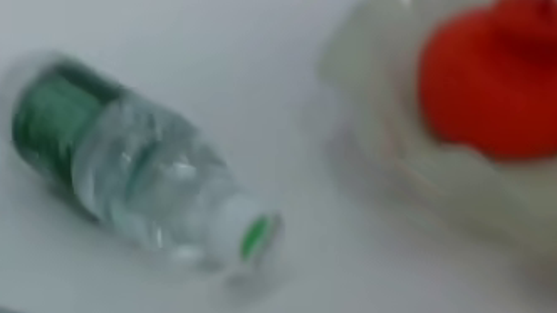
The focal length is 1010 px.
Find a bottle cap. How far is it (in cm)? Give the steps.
Pixel: (244, 230)
Edge pixels: (215, 217), (268, 252)
Apparent size = sqrt((268 - 215)^2 + (252 - 217)^2) = 64 px
True size ≈ 2.8 cm
Distance = focal length * true size / apparent size = 1010 * 2.8 / 64 = 44.2 cm
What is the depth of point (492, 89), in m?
0.479
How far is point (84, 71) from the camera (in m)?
0.513
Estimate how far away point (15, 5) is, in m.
0.715
